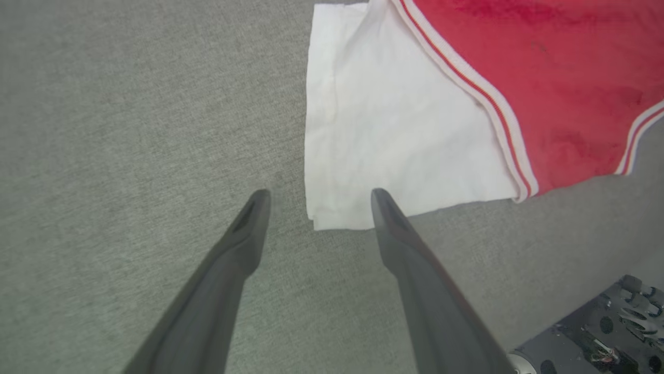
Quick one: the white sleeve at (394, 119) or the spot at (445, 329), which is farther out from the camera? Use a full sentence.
Of the spot at (445, 329) and the white sleeve at (394, 119), the one farther from the camera is the white sleeve at (394, 119).
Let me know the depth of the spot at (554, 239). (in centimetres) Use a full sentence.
The spot at (554, 239) lies at roughly 15 centimeters from the camera.
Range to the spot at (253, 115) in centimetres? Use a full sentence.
Looking through the camera, the spot at (253, 115) is about 14 centimeters away.
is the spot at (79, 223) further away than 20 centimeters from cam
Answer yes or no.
No
